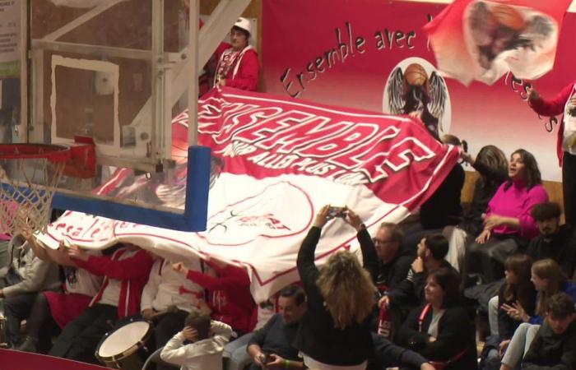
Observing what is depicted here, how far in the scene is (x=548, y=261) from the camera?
15.7 m

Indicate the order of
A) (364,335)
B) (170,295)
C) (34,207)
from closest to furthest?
(34,207) < (364,335) < (170,295)

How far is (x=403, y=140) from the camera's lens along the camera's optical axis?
62.2 feet

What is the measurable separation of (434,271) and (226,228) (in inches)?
103

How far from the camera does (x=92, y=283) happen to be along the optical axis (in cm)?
2022

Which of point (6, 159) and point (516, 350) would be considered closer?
point (6, 159)

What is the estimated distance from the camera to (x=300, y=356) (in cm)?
1662

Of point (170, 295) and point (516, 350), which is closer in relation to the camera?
point (516, 350)

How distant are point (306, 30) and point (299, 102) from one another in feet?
7.26

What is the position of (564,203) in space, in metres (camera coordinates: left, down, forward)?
(-1.96, 0.13, 17.91)

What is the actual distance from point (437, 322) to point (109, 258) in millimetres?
3812

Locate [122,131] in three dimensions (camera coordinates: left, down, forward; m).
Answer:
(0.87, -0.28, 13.18)

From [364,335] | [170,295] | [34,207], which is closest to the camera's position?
[34,207]

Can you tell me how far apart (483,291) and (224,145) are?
11.5 feet

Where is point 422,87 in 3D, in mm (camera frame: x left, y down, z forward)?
(-1111, -805, 20844)

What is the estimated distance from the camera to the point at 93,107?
13.4 meters

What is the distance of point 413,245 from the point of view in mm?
18344

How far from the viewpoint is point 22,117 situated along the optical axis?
13961mm

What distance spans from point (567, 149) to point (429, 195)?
1285mm

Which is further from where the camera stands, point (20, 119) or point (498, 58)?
point (498, 58)

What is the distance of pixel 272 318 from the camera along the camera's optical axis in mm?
17266

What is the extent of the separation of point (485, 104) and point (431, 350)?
4539mm

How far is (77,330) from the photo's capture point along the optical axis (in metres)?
19.3
